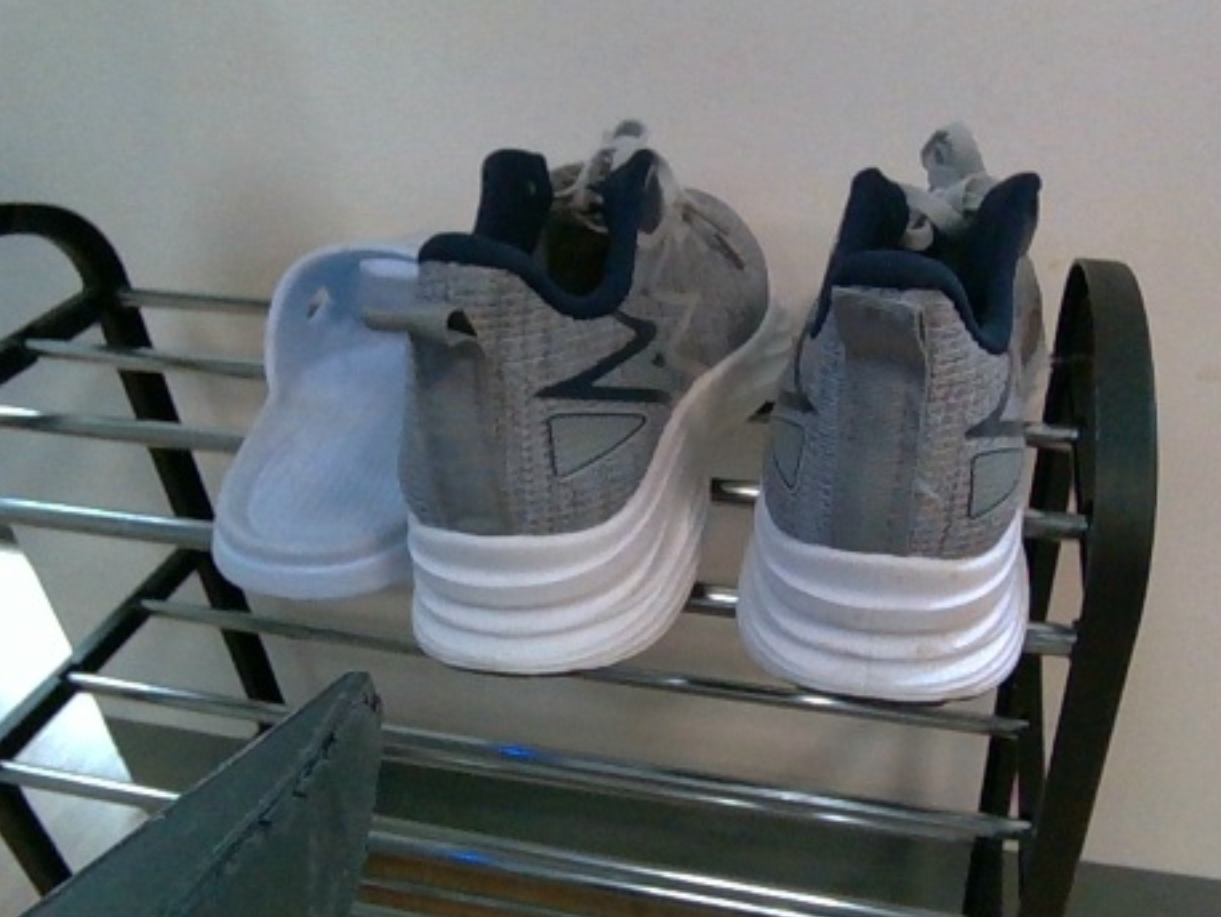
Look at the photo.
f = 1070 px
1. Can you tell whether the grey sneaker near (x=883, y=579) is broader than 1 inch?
yep
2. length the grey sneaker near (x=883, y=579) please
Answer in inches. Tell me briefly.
Roughly 5.6 inches at its longest.
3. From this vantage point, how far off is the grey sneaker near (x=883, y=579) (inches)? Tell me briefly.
The depth is 11.1 inches.
